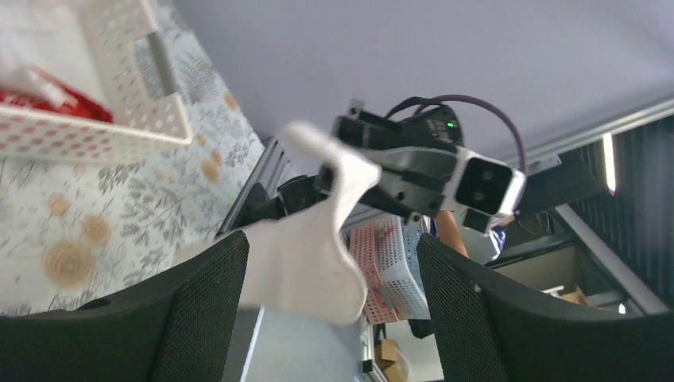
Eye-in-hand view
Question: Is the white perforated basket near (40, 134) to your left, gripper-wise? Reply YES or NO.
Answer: YES

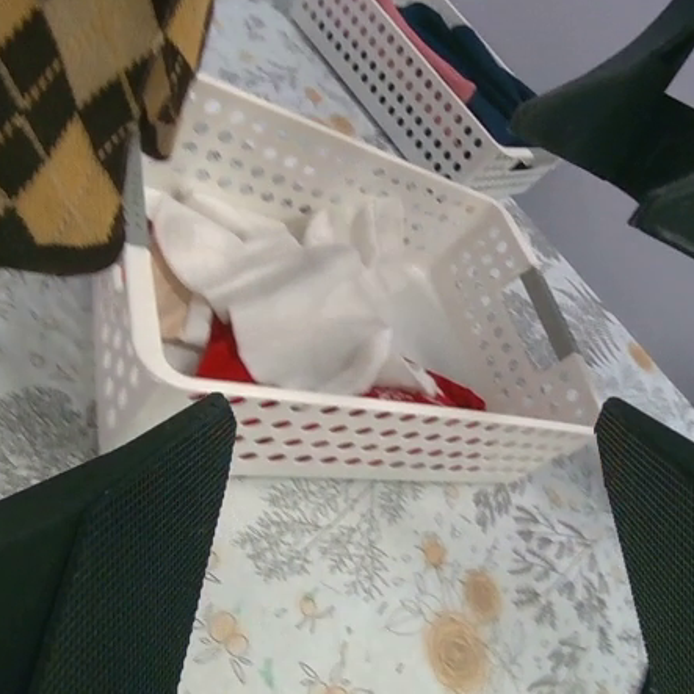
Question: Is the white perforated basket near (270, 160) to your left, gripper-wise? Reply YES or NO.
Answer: YES

